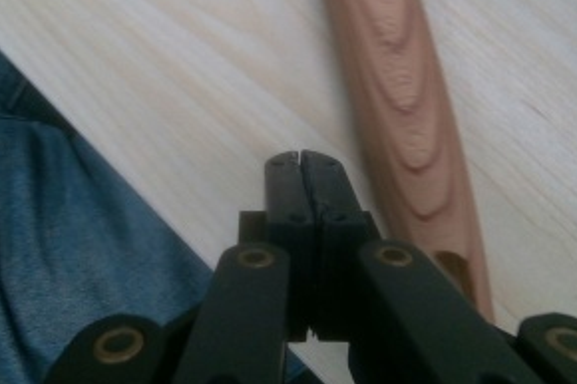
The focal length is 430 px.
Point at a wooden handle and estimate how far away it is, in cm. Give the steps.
Position in the image: (396, 68)
Opposite edges: (356, 131), (450, 106)
Apparent size = sqrt((450 - 356)^2 + (131 - 106)^2) = 97 px
Actual size: about 2.6 cm
Distance = focal length * actual size / apparent size = 430 * 2.6 / 97 = 11.5 cm
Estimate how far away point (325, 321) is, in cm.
7.9
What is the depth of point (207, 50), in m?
0.134
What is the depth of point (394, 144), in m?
0.117
